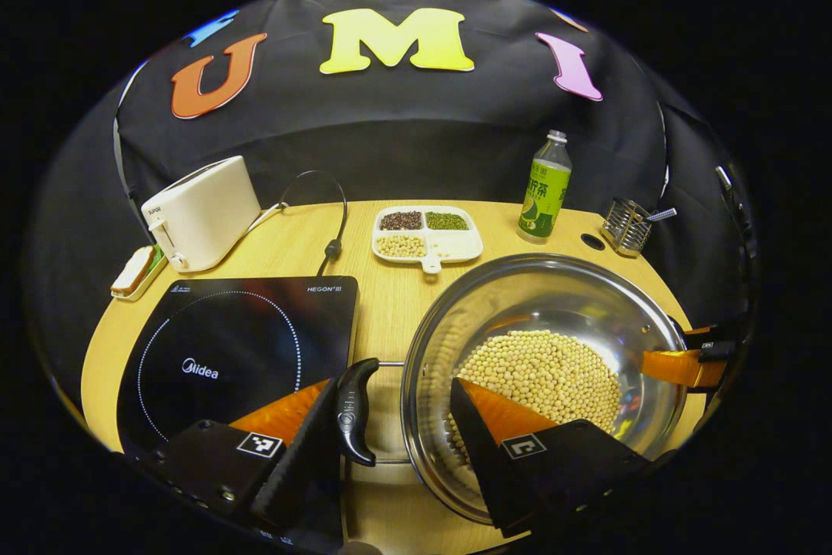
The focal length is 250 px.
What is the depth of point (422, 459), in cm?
8.9
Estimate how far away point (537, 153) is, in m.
0.26
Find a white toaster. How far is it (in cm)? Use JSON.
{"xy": [199, 214], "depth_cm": 25.4}
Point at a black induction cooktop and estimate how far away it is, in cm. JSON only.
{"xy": [244, 340], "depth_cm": 16.9}
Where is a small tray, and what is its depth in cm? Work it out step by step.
Position in the image: (453, 245)
Endpoints: (371, 239), (481, 239)
Size in the image = 481 - 371 = 110 px
Actual size ~ 15.2 cm
Depth = focal length * actual size / size in the image = 250 * 15.2 / 110 = 34.5 cm
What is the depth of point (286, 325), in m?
0.18
